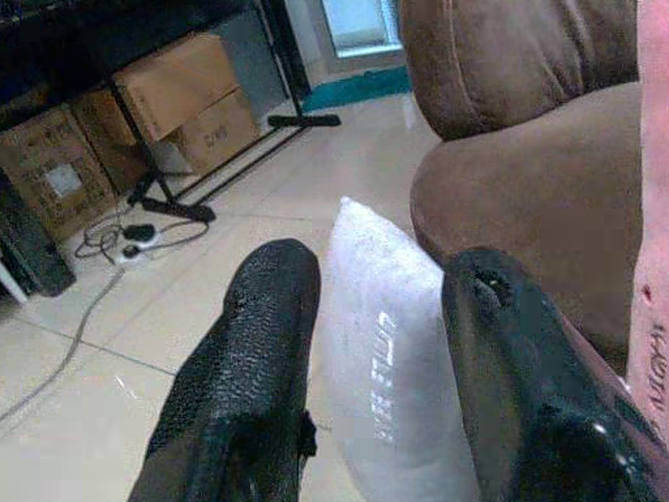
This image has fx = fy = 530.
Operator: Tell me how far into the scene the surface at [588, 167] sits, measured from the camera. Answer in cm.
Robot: 54.4 cm
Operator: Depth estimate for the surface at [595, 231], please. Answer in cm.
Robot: 48.0 cm
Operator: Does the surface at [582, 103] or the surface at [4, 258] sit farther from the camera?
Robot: the surface at [4, 258]
